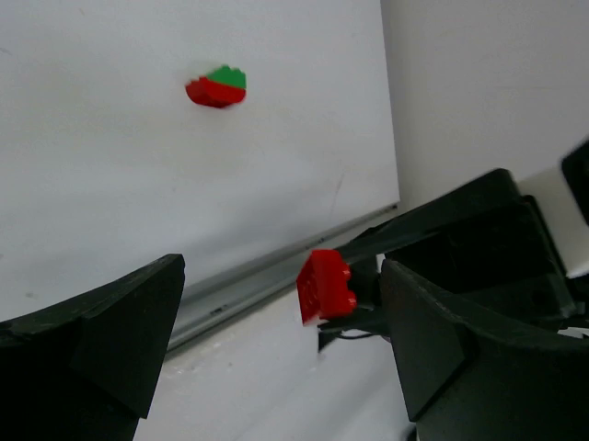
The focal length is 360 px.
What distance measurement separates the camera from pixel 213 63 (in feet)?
1.40

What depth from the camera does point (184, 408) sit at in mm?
398

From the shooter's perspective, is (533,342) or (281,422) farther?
(281,422)

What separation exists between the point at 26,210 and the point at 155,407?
0.752 feet

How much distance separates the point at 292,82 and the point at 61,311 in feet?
1.66

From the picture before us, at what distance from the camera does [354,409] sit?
675mm

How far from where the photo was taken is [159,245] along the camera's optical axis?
37.9 cm

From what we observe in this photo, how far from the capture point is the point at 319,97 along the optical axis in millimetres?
583

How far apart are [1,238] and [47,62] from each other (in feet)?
0.49

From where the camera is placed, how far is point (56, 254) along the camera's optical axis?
0.31 meters

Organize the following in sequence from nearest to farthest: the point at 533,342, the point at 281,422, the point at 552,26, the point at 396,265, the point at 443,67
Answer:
the point at 533,342, the point at 396,265, the point at 281,422, the point at 552,26, the point at 443,67

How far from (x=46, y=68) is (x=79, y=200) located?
0.11 meters

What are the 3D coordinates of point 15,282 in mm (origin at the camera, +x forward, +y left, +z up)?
(286, 223, -47)

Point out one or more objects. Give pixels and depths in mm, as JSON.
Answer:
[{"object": "table", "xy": [110, 185], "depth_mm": 341}]

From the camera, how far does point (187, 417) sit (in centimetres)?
40.2

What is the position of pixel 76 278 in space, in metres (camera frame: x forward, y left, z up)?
(0.320, 0.194, -0.049)

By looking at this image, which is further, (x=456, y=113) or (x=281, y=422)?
(x=456, y=113)

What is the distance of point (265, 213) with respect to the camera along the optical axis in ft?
1.62
